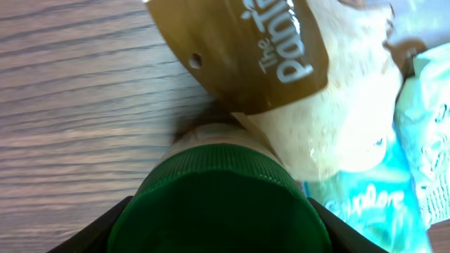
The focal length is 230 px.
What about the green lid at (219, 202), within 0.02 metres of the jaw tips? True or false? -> false
